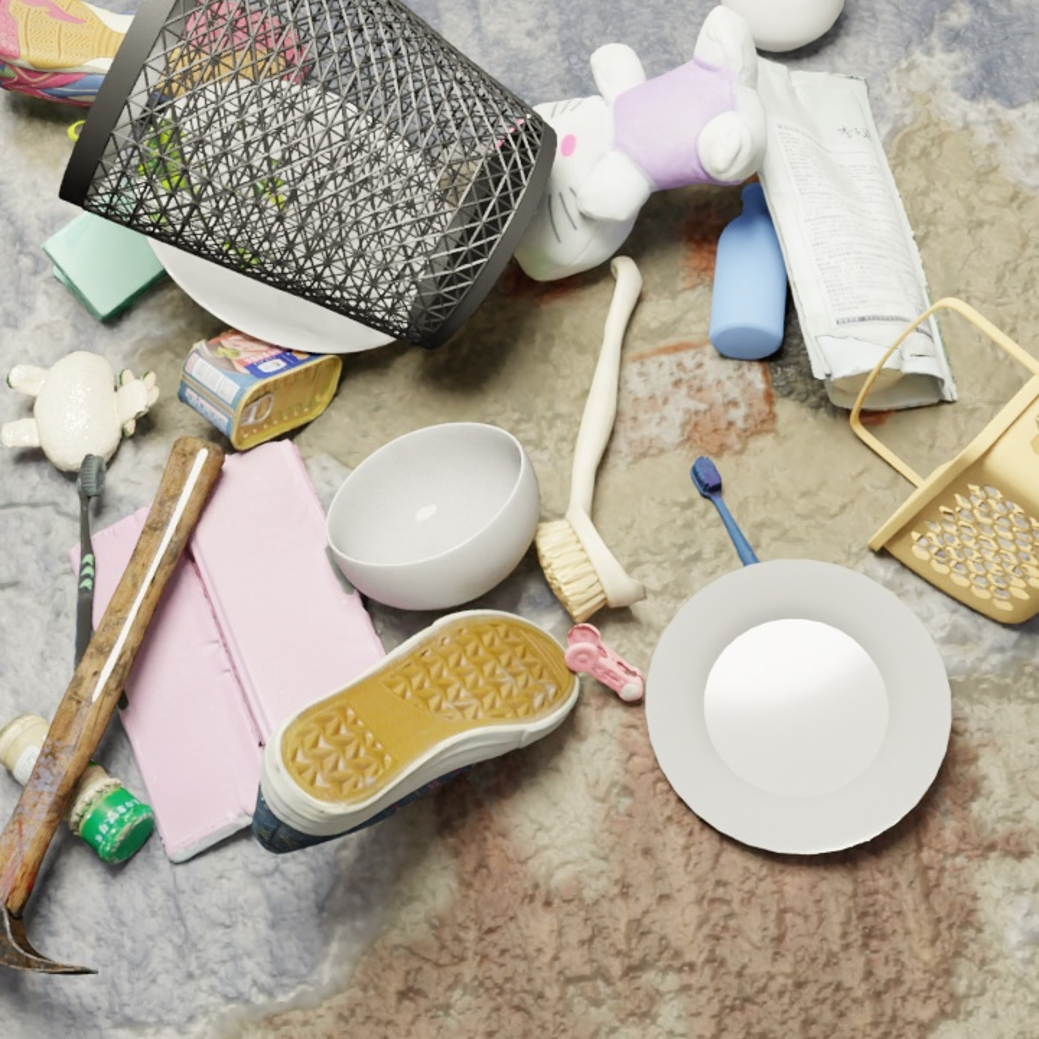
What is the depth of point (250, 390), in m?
0.854
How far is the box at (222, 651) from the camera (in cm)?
83.3
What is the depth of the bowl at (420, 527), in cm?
82.7
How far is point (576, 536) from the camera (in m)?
0.834
